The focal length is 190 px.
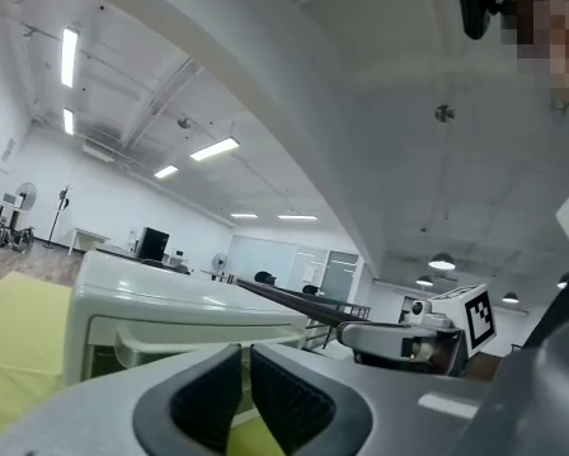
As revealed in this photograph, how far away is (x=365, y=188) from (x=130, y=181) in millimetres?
5956

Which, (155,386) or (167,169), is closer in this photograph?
(155,386)

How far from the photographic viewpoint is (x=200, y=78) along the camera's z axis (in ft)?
7.971

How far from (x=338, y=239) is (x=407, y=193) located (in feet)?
8.629

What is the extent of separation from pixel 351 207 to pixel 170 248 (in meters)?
5.130

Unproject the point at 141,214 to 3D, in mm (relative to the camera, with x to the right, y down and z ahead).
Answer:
(-4216, -527, 4755)

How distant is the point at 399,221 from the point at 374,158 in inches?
79.98

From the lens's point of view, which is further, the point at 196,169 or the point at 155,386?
the point at 196,169

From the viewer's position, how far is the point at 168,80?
2294 millimetres

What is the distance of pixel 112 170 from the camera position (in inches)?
157.95

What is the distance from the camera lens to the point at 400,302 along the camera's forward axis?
5.984 metres

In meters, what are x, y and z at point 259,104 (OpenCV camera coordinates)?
(-0.149, -0.910, 1.300)

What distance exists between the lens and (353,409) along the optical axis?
4.3 cm

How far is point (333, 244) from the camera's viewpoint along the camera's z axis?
5744mm

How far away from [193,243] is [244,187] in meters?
2.461

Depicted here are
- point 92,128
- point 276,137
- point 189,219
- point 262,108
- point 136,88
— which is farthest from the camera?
point 189,219

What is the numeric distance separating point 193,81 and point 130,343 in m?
3.632

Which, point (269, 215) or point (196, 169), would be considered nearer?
point (196, 169)

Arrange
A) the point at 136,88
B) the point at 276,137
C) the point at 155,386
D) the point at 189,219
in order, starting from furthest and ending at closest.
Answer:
the point at 189,219, the point at 136,88, the point at 276,137, the point at 155,386

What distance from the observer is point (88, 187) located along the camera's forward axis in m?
3.449

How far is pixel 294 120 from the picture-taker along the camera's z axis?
58.31 inches

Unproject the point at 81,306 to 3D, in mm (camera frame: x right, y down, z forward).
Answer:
(-171, 65, 99)

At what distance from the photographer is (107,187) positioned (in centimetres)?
392.2
